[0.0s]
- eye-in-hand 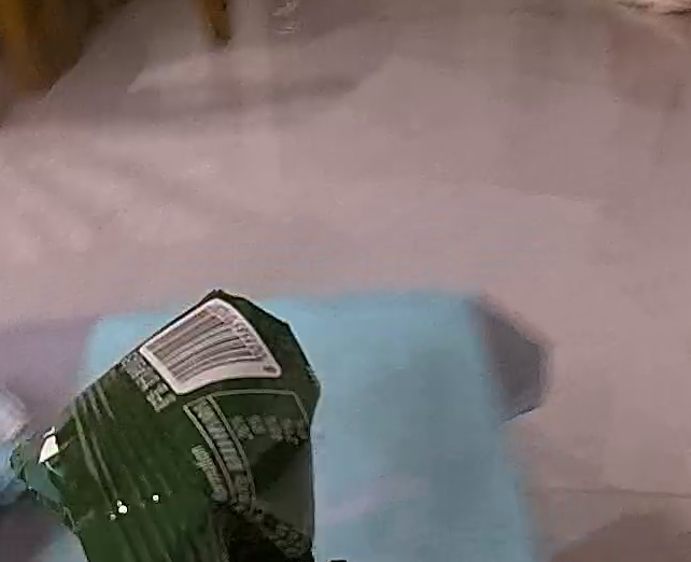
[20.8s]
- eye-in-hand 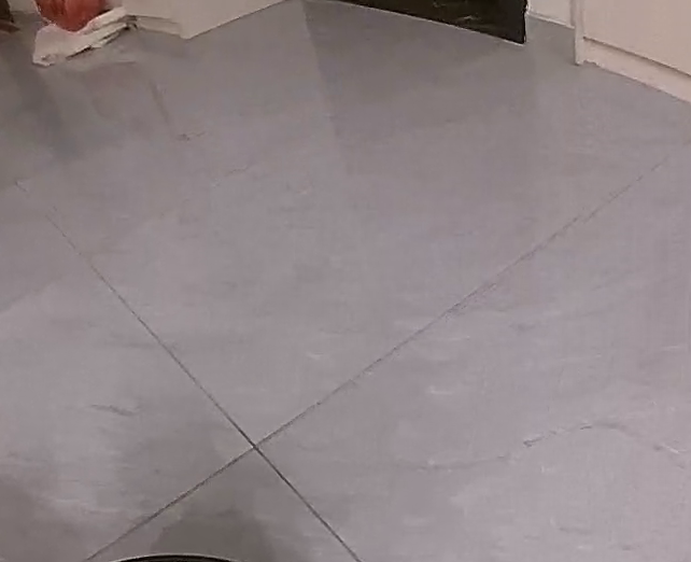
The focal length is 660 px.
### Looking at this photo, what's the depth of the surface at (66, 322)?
approximately 100.6 cm

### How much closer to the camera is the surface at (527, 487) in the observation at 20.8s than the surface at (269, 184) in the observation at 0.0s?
44.7 cm

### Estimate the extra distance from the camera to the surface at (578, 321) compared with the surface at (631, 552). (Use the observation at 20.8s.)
approximately 25.9 cm

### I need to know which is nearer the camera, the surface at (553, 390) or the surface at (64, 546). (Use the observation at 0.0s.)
the surface at (64, 546)

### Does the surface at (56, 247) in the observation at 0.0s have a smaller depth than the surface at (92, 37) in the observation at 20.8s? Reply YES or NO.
YES

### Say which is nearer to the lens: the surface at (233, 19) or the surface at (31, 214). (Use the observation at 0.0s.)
the surface at (31, 214)

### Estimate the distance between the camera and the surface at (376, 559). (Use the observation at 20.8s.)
approximately 63.3 cm

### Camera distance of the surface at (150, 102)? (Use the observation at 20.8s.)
approximately 167.8 cm

